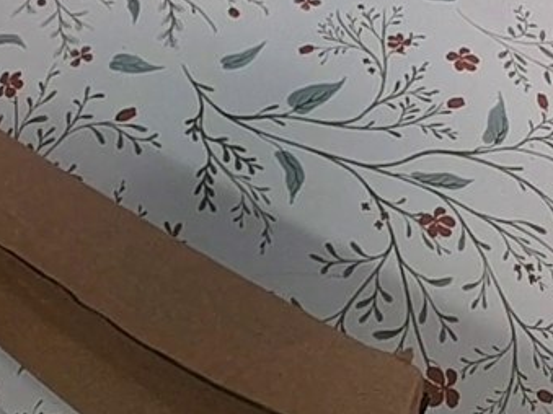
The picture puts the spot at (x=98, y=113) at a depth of 11 inches.
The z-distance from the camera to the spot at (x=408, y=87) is 11 inches.
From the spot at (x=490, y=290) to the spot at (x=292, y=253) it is 4 inches.
